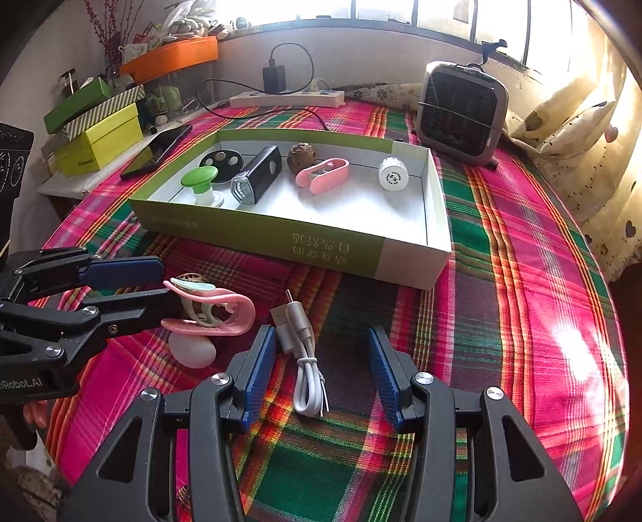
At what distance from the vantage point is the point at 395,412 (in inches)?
2.67

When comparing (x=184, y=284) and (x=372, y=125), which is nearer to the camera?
(x=184, y=284)

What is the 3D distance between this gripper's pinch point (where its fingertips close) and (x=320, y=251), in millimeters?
48

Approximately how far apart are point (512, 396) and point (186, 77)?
786 millimetres

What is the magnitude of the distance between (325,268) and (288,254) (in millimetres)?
24

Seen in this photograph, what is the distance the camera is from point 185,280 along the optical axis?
0.337ft

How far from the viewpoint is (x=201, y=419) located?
0.056 m

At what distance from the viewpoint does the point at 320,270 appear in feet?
0.510

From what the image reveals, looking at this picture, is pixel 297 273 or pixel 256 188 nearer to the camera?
pixel 297 273

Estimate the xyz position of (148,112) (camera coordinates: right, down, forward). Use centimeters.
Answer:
(-47.1, -43.2, 45.4)

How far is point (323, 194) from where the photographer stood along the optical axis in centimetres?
20.4

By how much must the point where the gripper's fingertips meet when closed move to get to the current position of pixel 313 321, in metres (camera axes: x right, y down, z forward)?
(-0.004, -0.008, 0.004)

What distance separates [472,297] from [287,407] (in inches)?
5.14

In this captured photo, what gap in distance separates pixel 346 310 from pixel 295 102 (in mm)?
468

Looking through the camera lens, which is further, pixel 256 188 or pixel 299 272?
pixel 256 188

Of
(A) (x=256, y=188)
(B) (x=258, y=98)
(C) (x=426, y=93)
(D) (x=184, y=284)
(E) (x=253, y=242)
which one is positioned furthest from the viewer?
(B) (x=258, y=98)

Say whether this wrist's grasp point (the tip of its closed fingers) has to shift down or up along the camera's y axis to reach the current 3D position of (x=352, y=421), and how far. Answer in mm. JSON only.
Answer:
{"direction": "down", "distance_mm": 34}

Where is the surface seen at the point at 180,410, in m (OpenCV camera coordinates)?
(-0.046, 0.047, 0.063)

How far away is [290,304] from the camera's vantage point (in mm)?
121

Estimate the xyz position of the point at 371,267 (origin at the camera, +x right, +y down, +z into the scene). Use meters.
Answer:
(0.030, -0.001, 0.140)

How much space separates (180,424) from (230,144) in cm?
28.4

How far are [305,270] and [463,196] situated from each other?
18.5 cm

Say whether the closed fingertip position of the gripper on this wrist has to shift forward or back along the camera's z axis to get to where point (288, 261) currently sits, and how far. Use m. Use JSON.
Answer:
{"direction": "forward", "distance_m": 0.031}

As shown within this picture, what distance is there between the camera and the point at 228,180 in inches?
8.48

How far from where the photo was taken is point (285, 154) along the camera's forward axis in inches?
9.85

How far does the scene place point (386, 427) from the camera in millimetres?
95

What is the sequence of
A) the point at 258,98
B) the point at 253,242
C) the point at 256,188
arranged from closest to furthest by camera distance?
1. the point at 253,242
2. the point at 256,188
3. the point at 258,98
